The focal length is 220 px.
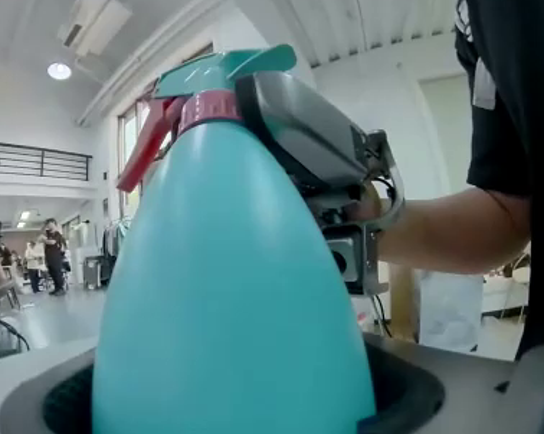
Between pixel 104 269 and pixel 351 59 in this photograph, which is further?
pixel 104 269

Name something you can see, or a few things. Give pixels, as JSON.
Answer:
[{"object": "spray bottle", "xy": [230, 352]}]

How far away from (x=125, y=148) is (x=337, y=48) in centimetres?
504.9

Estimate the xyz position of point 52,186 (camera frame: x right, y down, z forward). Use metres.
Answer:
(-5.085, -0.845, 3.554)

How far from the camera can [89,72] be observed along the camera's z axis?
337.5 cm

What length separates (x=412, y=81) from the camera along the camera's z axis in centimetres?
202.5

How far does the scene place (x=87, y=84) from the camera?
3.783m

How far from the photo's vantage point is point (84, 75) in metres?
3.482

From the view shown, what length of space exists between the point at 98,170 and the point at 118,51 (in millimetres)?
2945

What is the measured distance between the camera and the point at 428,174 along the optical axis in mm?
2038

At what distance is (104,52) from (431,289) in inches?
262.52

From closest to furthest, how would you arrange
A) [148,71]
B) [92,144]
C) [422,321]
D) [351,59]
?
1. [422,321]
2. [351,59]
3. [148,71]
4. [92,144]

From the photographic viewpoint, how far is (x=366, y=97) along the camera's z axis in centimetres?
219.3

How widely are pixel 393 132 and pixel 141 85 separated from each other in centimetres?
480.9

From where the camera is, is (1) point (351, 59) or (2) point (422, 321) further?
(1) point (351, 59)

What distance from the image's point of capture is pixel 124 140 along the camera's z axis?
461.3 centimetres

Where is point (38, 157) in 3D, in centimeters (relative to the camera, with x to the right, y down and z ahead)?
(-538.9, -156.5, 328.8)

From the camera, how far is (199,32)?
3142mm
